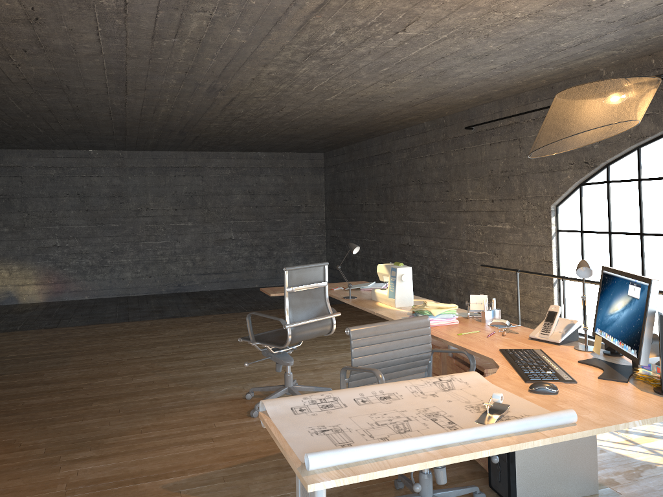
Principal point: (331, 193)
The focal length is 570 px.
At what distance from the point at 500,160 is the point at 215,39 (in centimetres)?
355

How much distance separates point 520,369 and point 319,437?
3.30 feet

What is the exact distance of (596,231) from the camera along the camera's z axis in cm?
492

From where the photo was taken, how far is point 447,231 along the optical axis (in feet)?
23.3

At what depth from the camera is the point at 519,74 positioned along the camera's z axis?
4.92m

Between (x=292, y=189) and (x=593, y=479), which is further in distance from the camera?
(x=292, y=189)

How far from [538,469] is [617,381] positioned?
0.81 m

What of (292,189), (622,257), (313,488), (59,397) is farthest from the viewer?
(622,257)

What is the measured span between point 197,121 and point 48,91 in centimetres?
211

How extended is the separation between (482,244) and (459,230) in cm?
49

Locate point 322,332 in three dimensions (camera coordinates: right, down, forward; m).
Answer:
(-0.06, 1.00, 4.09)

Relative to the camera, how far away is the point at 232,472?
3062 mm

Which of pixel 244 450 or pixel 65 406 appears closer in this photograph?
pixel 244 450

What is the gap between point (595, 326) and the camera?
97.8 inches

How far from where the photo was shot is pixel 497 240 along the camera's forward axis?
6.14 metres

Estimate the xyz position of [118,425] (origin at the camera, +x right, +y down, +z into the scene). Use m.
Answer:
(-1.41, 1.54, 3.78)

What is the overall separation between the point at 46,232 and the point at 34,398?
6043 mm

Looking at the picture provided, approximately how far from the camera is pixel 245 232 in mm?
10905

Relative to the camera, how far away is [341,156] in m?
10.5

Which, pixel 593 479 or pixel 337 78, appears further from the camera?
pixel 337 78

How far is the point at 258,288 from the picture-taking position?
1071 cm

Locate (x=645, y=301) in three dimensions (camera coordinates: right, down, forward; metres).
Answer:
(1.13, 0.39, 2.06)

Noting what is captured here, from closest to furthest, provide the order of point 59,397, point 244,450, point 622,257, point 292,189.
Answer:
point 244,450 < point 59,397 < point 292,189 < point 622,257
